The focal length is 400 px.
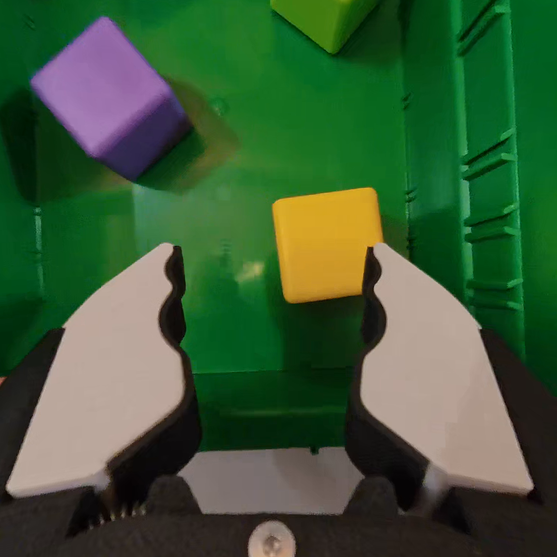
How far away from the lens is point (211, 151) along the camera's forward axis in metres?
0.196

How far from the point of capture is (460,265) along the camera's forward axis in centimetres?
15.1

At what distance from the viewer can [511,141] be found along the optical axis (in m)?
0.123

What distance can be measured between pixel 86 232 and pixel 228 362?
94 mm

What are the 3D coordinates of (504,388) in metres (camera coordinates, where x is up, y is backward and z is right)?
(-0.021, -0.076, 0.043)

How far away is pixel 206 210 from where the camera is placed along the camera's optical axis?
0.196 m

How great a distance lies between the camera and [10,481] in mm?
61

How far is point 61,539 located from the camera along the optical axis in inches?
2.14

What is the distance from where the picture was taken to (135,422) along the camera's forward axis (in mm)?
69

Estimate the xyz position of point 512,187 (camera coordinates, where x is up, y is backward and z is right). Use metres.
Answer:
(0.028, -0.123, 0.072)

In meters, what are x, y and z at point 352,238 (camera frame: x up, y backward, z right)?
(0.015, -0.154, 0.028)

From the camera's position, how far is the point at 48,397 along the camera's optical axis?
0.242ft

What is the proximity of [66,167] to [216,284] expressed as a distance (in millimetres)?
93

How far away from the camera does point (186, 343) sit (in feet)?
0.640
